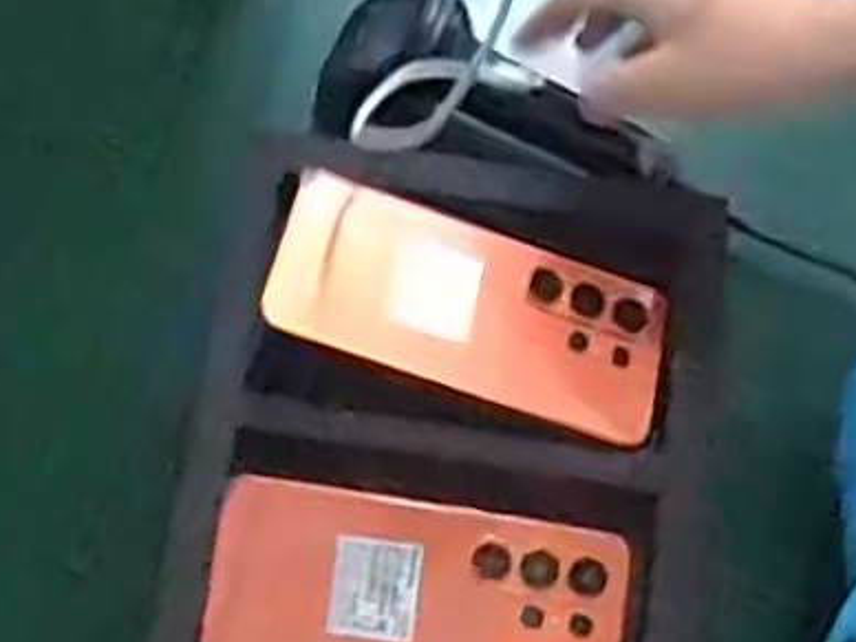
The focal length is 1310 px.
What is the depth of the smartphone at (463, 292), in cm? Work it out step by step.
Edges: (278, 243), (660, 380)
Real span parallel to the image plane: about 17.4 cm
Span in pixels = sqrt((660 - 278)^2 + (380 - 243)^2) = 406 px
Distance from the camera = focal length * real span / span in pixels = 1310 * 17.4 / 406 = 56.1 cm
